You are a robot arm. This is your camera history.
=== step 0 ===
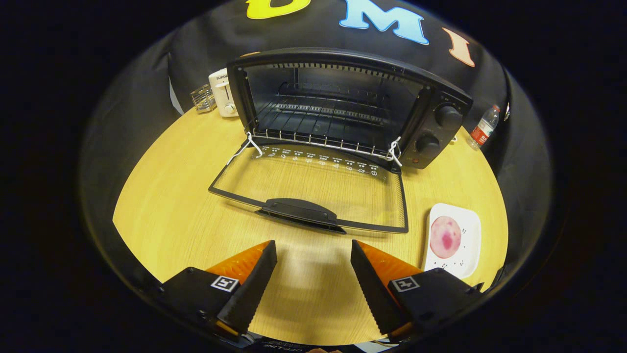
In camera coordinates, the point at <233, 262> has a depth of 3.6 inches.
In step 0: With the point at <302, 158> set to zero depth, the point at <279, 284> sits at -5.4 inches.
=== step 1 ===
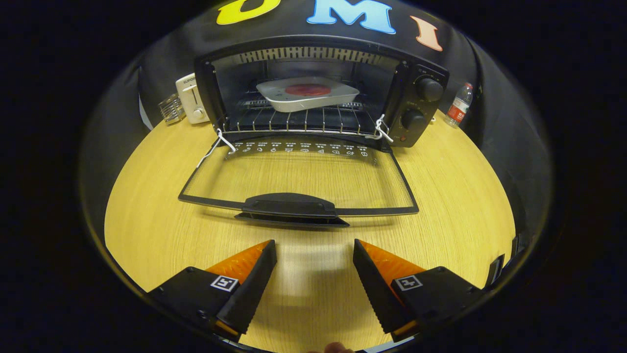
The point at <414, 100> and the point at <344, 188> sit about 6.6 inches from each other.
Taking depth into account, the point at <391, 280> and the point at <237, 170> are 9.4 inches apart.
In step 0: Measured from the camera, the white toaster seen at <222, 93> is 10.6 inches away.
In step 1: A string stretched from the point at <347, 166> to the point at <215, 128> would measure 9.1 inches.
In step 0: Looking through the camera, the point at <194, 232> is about 7.1 inches away.
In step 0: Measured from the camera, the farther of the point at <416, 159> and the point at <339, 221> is the point at <416, 159>.
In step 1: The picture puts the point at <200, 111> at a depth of 10.2 inches.
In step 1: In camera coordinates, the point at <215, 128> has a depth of 8.4 inches.
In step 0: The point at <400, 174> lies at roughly 9.5 inches from the camera.
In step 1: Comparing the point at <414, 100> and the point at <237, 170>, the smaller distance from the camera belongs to the point at <414, 100>.
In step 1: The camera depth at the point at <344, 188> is 8.0 inches.
